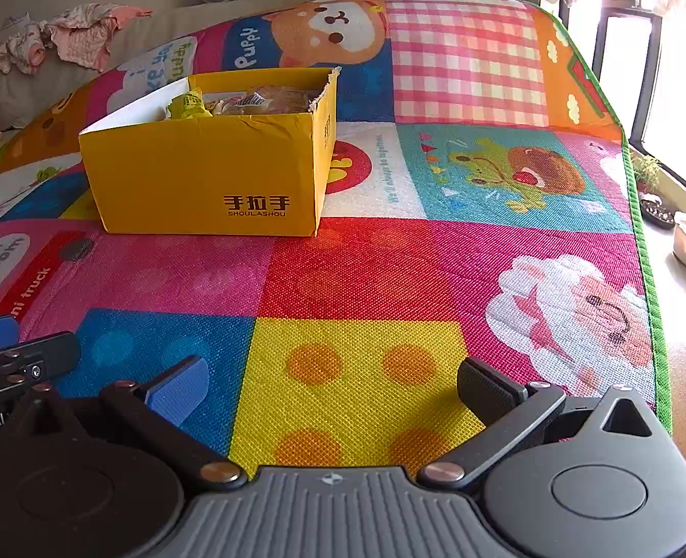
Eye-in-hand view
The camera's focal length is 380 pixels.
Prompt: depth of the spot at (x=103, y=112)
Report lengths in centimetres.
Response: It's roughly 39.9 cm from the lens.

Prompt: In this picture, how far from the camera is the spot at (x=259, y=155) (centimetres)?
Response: The depth is 20.1 cm.

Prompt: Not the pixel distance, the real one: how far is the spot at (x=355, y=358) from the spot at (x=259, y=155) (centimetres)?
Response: About 12.1 cm, straight-line.

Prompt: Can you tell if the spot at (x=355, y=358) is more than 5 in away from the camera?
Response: yes

